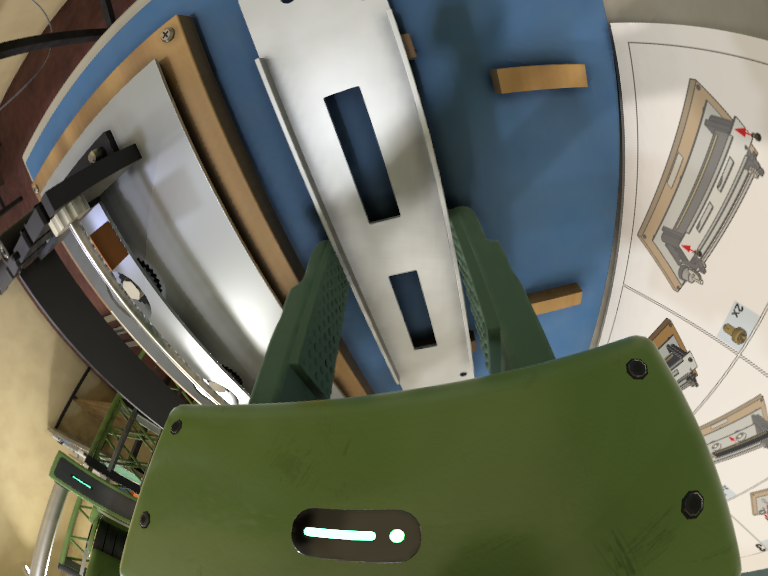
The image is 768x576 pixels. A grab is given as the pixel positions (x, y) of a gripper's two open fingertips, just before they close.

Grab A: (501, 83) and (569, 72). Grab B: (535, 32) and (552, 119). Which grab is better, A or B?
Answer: B

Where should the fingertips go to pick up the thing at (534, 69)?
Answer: [[529, 39], [543, 114]]

